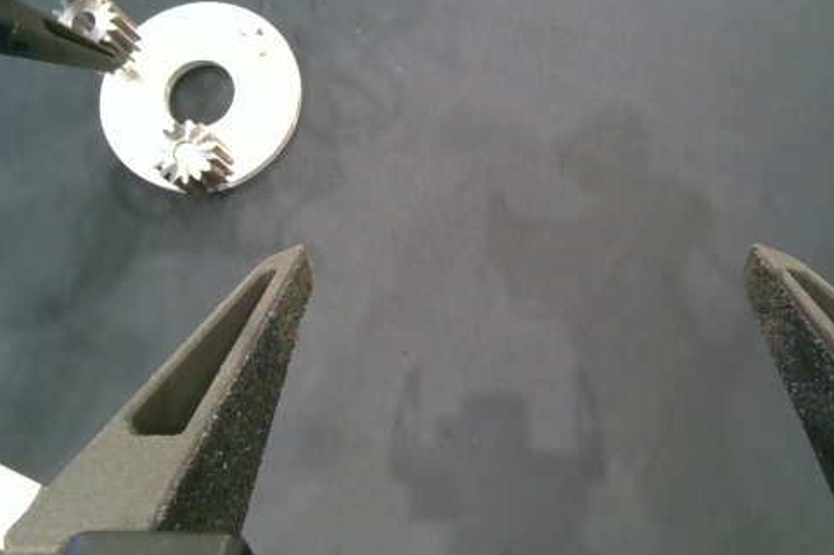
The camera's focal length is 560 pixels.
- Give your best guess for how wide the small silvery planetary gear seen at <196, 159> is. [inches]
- ~2.0 in
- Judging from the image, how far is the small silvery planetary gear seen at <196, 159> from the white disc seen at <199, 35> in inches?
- ~4.0 in
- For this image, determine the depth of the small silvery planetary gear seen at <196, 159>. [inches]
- ~14.0 in
